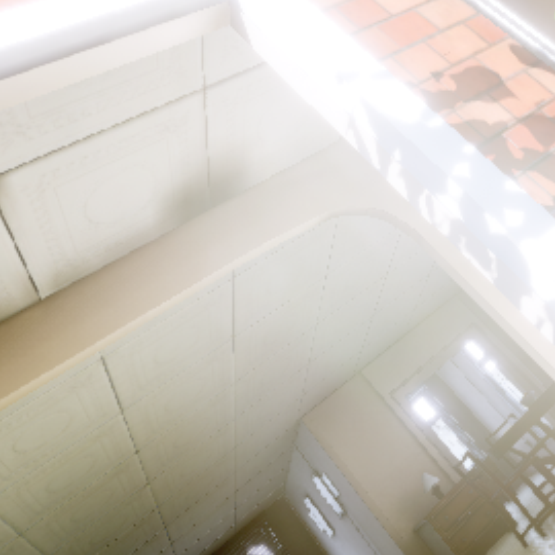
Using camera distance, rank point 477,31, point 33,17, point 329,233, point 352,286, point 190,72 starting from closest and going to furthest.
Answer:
point 33,17, point 477,31, point 190,72, point 329,233, point 352,286

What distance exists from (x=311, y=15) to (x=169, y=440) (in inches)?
219

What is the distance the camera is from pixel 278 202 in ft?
13.3

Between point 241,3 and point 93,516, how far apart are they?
606 centimetres

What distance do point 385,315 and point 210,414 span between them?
2.73m

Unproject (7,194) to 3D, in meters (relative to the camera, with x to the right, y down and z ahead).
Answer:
(-1.11, -0.38, 2.95)

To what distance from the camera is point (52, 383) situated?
4521 millimetres

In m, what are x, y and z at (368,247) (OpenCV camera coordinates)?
(0.91, -0.32, 6.35)

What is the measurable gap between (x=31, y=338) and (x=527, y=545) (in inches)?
190

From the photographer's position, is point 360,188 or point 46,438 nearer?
point 360,188

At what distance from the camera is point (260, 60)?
3.22 meters

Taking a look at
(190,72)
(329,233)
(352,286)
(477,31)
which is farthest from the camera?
(352,286)

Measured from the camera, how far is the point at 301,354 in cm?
746

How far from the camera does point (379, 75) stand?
64.4 inches

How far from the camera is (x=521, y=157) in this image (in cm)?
157

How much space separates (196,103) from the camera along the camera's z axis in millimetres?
3196

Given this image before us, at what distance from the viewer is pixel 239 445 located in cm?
850

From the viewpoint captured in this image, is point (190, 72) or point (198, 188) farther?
point (198, 188)

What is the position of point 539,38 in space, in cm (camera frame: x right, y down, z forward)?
(78, -71, 177)

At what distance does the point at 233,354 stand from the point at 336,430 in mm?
3812

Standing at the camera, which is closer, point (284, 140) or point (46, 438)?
point (284, 140)

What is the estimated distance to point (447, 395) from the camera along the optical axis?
1396cm

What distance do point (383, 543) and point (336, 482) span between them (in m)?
0.98
